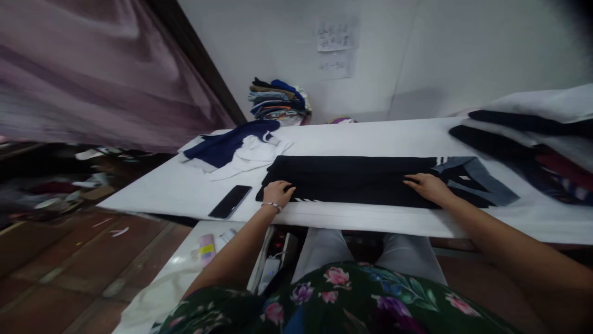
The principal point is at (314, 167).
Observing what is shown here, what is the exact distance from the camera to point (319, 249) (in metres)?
0.48

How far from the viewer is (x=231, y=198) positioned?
0.52 metres

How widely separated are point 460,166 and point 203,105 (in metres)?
2.10

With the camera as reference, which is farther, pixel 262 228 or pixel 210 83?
pixel 210 83

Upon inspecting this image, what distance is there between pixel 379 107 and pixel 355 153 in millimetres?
1077

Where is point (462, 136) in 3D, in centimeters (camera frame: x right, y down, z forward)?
(66.9, -18.6, 65.0)

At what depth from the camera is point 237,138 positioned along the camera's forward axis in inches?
30.25

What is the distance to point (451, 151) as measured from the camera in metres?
0.55

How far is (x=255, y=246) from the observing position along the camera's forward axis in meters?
0.33

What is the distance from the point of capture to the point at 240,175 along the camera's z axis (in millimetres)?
617

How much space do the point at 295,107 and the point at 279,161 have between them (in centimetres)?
81.1

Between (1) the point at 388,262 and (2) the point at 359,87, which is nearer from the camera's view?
(1) the point at 388,262

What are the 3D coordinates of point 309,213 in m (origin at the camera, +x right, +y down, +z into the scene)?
(-0.016, 0.179, 0.425)

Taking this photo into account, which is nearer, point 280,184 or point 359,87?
point 280,184

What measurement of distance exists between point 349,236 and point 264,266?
0.63m

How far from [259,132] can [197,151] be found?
367mm

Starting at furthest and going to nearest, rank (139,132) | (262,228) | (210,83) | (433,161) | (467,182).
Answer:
(210,83) → (139,132) → (433,161) → (467,182) → (262,228)

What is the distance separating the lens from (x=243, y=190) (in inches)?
21.30

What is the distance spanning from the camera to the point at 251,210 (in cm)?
46.5

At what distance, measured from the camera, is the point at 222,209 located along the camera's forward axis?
0.48 metres

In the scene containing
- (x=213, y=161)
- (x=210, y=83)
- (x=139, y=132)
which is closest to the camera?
(x=213, y=161)

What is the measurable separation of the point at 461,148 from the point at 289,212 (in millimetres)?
719

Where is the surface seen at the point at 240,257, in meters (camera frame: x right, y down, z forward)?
(-0.153, 0.248, 0.298)
